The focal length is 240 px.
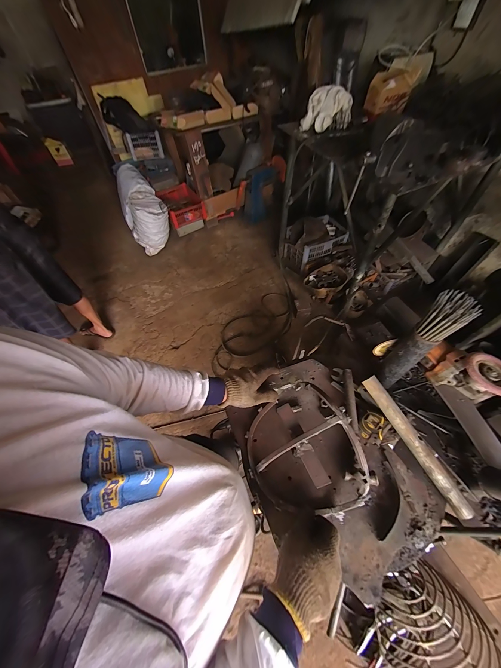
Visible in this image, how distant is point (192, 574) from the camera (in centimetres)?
25.5

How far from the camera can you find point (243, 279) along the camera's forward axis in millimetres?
1848

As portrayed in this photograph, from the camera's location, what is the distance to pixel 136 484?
221mm

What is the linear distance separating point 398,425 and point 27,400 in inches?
22.89

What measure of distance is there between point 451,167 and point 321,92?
697 millimetres

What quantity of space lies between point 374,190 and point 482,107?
0.71 metres

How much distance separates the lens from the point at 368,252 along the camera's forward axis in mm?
1222

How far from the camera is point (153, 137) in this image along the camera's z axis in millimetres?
1797

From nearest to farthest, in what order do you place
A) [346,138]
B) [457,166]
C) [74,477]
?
1. [74,477]
2. [457,166]
3. [346,138]

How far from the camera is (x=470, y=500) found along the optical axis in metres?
0.47

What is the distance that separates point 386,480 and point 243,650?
13.46 inches

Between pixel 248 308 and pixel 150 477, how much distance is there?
150.1 centimetres

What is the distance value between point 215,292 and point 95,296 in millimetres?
905

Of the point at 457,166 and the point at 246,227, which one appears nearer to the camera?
the point at 457,166

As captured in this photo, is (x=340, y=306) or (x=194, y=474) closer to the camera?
(x=194, y=474)

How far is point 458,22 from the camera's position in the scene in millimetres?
1072

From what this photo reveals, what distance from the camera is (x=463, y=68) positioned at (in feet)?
3.87

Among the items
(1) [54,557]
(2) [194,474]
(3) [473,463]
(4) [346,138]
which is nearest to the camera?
(1) [54,557]

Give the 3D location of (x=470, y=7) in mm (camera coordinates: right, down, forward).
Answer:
(944, -1398, 1021)

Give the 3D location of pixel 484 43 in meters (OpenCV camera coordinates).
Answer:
(1.068, -1.323, 1.087)

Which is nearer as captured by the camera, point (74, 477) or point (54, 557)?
point (54, 557)

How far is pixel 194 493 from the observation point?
291 millimetres

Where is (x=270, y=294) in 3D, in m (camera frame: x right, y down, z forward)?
(0.146, -0.296, 1.775)
